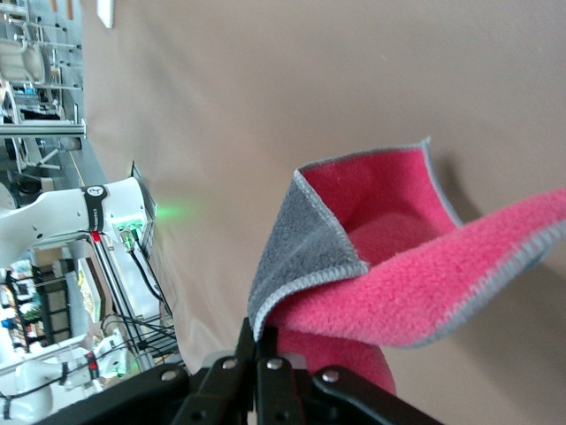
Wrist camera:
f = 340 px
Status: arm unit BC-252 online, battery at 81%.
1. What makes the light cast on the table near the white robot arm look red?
It isn't red; it's green.
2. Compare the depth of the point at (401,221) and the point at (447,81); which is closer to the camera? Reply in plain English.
The point at (401,221) is closest.
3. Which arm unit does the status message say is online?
BC-252
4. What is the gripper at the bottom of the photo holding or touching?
It is holding a pink and grey cloth.
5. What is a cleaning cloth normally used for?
It is used for wiping and drying surfaces.
